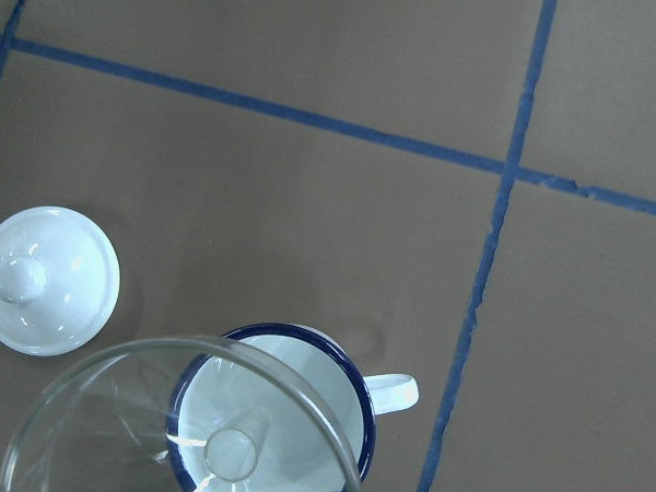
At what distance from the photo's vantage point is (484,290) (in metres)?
0.36

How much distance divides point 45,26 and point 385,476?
16.72 inches

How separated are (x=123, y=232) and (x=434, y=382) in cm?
25.3

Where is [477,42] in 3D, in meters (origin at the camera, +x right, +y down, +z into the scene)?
(0.109, -0.150, 0.374)

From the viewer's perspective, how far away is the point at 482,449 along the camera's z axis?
1.157ft

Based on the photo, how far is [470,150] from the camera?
1.211ft

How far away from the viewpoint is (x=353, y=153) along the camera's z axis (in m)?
0.37

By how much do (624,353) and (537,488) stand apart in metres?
0.11

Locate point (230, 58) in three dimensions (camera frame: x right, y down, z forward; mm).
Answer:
(-74, -142, 383)

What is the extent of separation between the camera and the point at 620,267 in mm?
358

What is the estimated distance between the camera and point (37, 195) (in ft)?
1.26

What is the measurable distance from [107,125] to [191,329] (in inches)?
6.62

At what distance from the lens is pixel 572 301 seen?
358 mm

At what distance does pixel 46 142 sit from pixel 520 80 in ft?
1.18

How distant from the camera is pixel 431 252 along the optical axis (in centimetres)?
36.5

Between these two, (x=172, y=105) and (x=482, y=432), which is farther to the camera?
(x=172, y=105)

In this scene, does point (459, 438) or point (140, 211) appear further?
point (140, 211)

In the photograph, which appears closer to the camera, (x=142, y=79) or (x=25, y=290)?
(x=25, y=290)

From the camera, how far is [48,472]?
0.20 metres

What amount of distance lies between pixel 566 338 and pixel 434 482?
0.14 meters

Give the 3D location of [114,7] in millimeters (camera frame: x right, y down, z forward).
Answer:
(-166, -185, 392)
